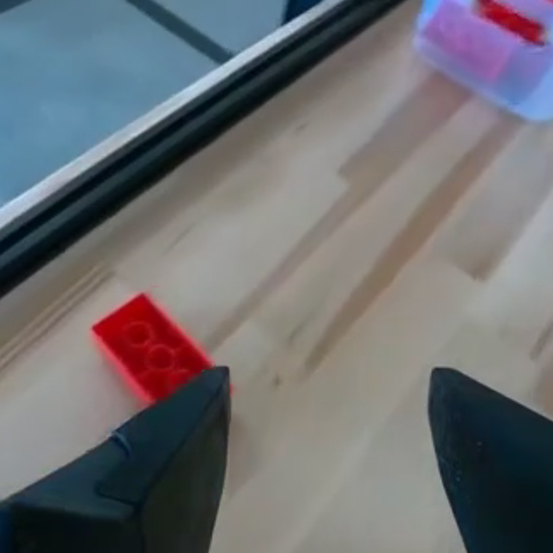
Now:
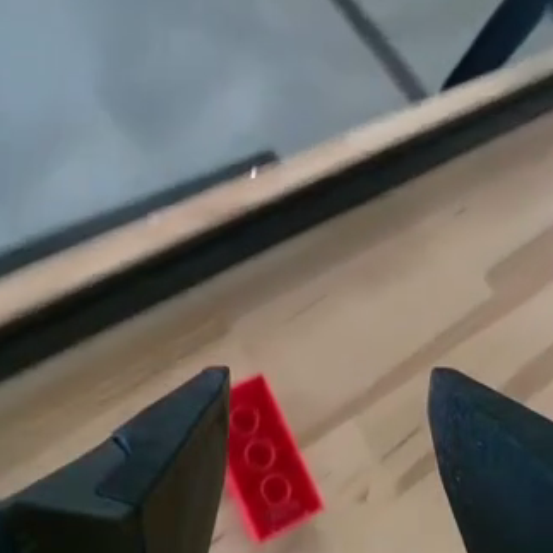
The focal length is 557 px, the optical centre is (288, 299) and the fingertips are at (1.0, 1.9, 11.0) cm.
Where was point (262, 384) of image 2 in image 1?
[148, 301]
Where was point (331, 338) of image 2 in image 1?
[210, 257]
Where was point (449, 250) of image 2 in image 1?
[300, 161]
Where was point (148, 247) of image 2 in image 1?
[1, 228]
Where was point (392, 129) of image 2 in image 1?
[220, 73]
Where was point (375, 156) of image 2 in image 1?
[209, 99]
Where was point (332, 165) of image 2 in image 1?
[168, 114]
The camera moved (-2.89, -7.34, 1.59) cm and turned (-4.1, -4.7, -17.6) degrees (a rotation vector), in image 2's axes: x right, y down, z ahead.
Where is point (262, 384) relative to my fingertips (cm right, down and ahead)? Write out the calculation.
In image 1: (148, 301)
Lens distortion: small
Without the rotation = (148, 301) rotated by (4.1, 4.7, 17.6) degrees = (206, 227)
Parallax in y = 227 - 384 = -157 px
Pixels from centre = 227 - 299 = -72 px
Depth = (focal length * move down - pixels from centre * move ahead) / parallax = (557 * (-7.34) - (-72) * 1.59) / (-157) = (-4088.38 - (-114.48)) / (-157) = -3973.9 / (-157) = 25.3 cm
Right of the camera = (x - centre x) * depth / focal length = (262 - 288) * 25.3 / 557 = -1.2 cm
Down from the camera = (y - centre y) * depth / focal length = (384 - 299) * 25.3 / 557 = 3.9 cm
Offset = (right, down, depth) - fingertips = (-1.2, 3.9, 25.3) - (1.0, 1.9, 11.0) = (-2.2, 2.0, 14.3) cm
If I closed now, would that point be between the fingertips? no
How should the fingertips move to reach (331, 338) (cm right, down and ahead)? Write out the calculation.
In image 1: (210, 257)
Lens distortion: small
Without the rotation = (210, 257) rotated by (4.1, 4.7, 17.6) degrees = (277, 203)
Parallax in y = 203 - 338 = -135 px
Pixels from centre = 203 - 299 = -96 px
Depth = (focal length * move down - pixels from centre * move ahead) / parallax = (557 * (-7.34) - (-96) * 1.59) / (-135) = (-4088.38 - (-152.64)) / (-135) = -3935.74 / (-135) = 29.2 cm
Right of the camera = (x - centre x) * depth / focal length = (331 - 288) * 29.2 / 557 = 2.3 cm
Down from the camera = (y - centre y) * depth / focal length = (338 - 299) * 29.2 / 557 = 2.0 cm
Offset = (right, down, depth) - fingertips = (2.3, 2.0, 29.2) - (1.0, 1.9, 11.0) = (1.3, 0.1, 18.2) cm
If I closed now, would that point be between the fingertips? no
